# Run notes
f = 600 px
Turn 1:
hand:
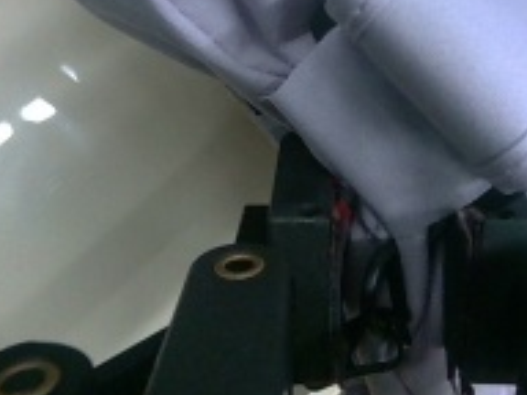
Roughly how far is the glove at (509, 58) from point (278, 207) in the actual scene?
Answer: 1.4 inches
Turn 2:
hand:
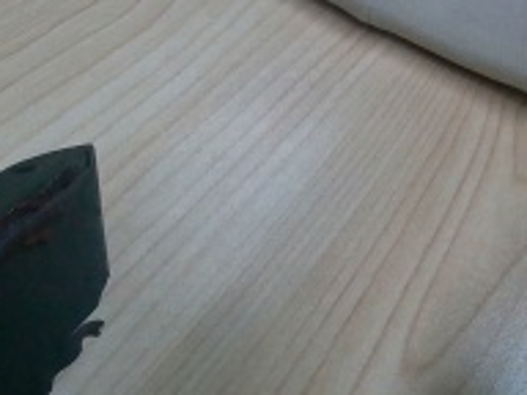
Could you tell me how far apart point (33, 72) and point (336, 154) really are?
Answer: 3.2 inches
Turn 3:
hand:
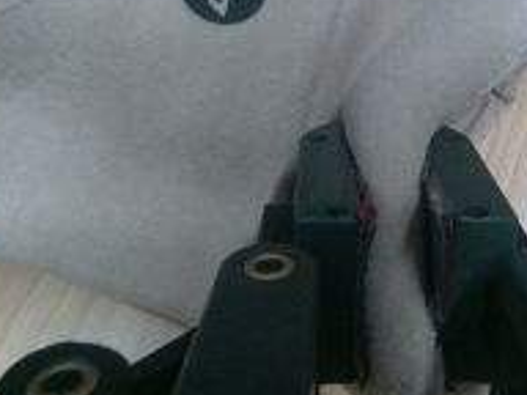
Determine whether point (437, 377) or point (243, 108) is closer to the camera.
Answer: Point (437, 377)
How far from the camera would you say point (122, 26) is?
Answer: 5.9 inches
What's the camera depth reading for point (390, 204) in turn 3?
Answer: 3.8 inches
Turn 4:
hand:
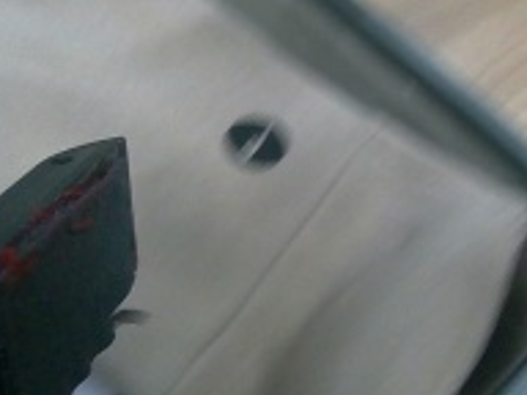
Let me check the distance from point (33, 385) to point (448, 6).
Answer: 10.8 inches
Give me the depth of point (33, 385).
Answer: 2.6 inches
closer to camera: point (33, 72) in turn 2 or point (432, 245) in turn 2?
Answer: Point (432, 245) in turn 2
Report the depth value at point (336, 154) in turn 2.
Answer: 5.8 inches
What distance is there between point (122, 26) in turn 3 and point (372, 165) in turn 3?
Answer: 3.2 inches
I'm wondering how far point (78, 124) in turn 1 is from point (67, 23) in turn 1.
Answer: 1.9 inches
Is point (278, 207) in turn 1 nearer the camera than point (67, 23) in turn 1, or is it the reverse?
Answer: Point (278, 207) in turn 1
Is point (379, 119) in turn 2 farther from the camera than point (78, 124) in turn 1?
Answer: No
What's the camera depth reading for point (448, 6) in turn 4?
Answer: 11.3 inches
